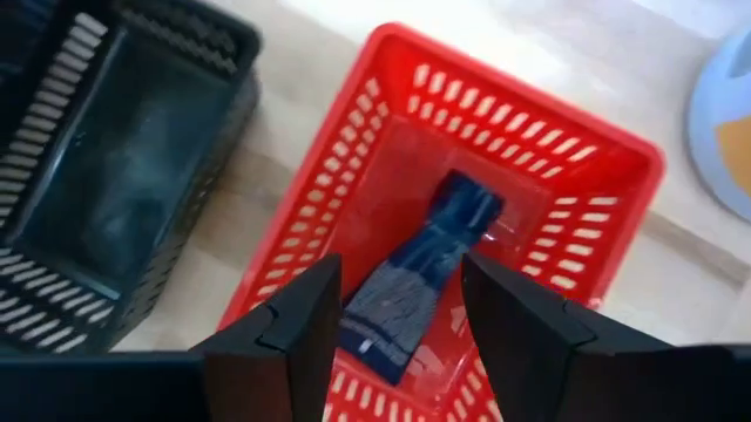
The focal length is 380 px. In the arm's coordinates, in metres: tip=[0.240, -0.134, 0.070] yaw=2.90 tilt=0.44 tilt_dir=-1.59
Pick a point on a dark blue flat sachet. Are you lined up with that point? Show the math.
Dark blue flat sachet: at (424, 264)
Going straight down, the gripper lands at: (412, 260)
Gap right in the picture ~ 0.006 m
Gap up in the picture ~ -0.002 m
Picture right, in the arm's axes = (cos(yaw), sin(yaw)) = (cos(2.90), sin(2.90)) = (-0.971, 0.239)
Picture up, in the arm's axes = (-sin(yaw), cos(yaw)) = (-0.239, -0.971)
Move = gap right * picture right + gap up * picture up = 0.006 * (-0.971, 0.239) + (-0.002) * (-0.239, -0.971) = (-0.005, 0.003) m
Goal = tip + move = (0.240, -0.134) + (-0.005, 0.003) = (0.235, -0.131) m
Distance to move = sqrt((-0.005)**2 + 0.003**2) = 0.006 m
Lined up (within 0.02 m)? 0.006 < 0.02, so yes
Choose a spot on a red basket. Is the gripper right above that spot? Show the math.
Red basket: at (529, 95)
Going straight down, the gripper lands at: (412, 260)
Gap right in the picture ~ 0.041 m
Gap up in the picture ~ 0.060 m
Picture right, in the arm's axes = (cos(yaw), sin(yaw)) = (cos(2.90), sin(2.90)) = (-0.971, 0.239)
Picture up, in the arm's axes = (-sin(yaw), cos(yaw)) = (-0.239, -0.971)
Move = gap right * picture right + gap up * picture up = 0.041 * (-0.971, 0.239) + 0.060 * (-0.239, -0.971) = (-0.054, -0.048) m
Goal = tip + move = (0.240, -0.134) + (-0.054, -0.048) = (0.186, -0.182) m
Distance to move = sqrt((-0.054)**2 + (-0.048)**2) = 0.072 m
Lined up (within 0.02 m)? 0.072 >= 0.02, so no
